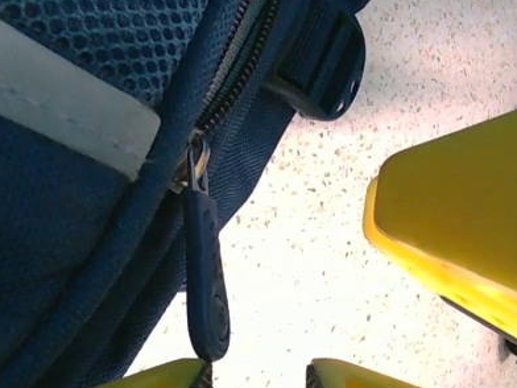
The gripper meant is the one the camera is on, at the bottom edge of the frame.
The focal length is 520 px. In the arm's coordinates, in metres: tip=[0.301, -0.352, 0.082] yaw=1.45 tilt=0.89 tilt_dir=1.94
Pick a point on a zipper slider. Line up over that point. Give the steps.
Zipper slider: pixel (199, 316)
Where the gripper would land: (77, 306)
Error right in the picture ≈ -0.012 m (measured in the arm's xy plane; from this camera angle, the point appears right of the landing spot)
Error up in the picture ≈ 0.016 m
Picture right, in the arm's axes = (cos(yaw), sin(yaw)) = (cos(1.45), sin(1.45)) = (0.121, 0.993)
Picture up, in the arm's axes = (-sin(yaw), cos(yaw)) = (-0.993, 0.121)
Move = error right * picture right + error up * picture up = -0.012 * (0.121, 0.993) + 0.016 * (-0.993, 0.121) = (-0.017, -0.010) m
Target = tip + move = (0.301, -0.352) + (-0.017, -0.010) = (0.284, -0.362) m
Length of the move = sqrt((-0.017)^2 + (-0.010)^2) = 0.01972 m
Lined up already (within 0.02 m)? 0.01972 < 0.02, so yes
